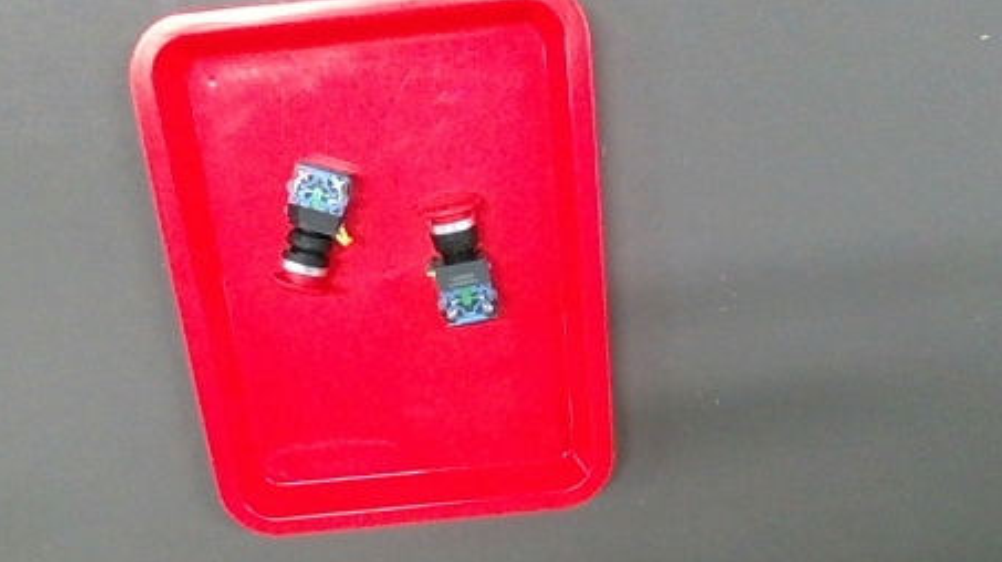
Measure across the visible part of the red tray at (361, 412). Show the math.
Physical size: about 26.6 cm
Edges: (174, 282), (600, 235)
Size in the image = sqrt((600 - 174)^2 + (282 - 235)^2) = 429 px
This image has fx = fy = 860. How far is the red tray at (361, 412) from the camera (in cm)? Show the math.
Depth = focal length * physical size / size in the image = 860 * 26.6 / 429 = 53.3 cm
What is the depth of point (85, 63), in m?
0.51
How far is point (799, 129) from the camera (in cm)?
53.0
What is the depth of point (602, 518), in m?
0.61
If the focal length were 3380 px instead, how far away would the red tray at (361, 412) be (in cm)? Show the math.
Depth = focal length * physical size / size in the image = 3380 * 26.6 / 429 = 209.6 cm
